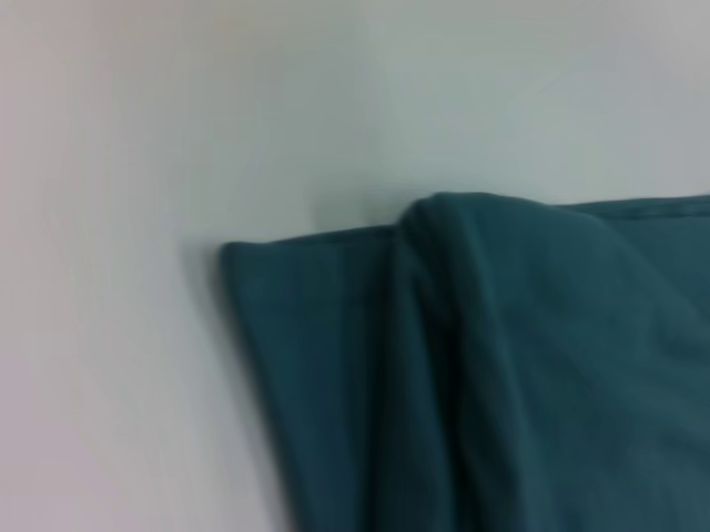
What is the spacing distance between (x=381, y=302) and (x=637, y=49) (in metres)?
0.291

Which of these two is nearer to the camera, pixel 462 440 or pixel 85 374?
pixel 85 374

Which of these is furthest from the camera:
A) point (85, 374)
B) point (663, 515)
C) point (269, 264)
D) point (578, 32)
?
point (578, 32)

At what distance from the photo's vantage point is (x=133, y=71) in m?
0.222

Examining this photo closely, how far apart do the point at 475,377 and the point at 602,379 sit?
2.98 inches

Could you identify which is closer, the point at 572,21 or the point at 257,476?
the point at 257,476

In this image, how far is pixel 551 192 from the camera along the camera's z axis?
1.074 ft

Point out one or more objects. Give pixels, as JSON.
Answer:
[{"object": "shirt", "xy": [523, 376]}]

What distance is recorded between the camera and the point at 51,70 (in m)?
0.207

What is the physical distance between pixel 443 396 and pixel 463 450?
20mm

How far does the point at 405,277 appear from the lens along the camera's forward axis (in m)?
0.248

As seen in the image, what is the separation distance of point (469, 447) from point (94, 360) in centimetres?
12.5

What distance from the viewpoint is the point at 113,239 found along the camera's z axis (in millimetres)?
200

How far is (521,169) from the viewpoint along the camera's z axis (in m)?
0.320

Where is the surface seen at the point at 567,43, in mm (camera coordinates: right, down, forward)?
(123, -128, 383)

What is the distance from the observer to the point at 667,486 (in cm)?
28.6

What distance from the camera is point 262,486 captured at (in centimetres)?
20.6

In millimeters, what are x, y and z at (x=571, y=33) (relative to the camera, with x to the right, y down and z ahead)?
(128, -136, 390)
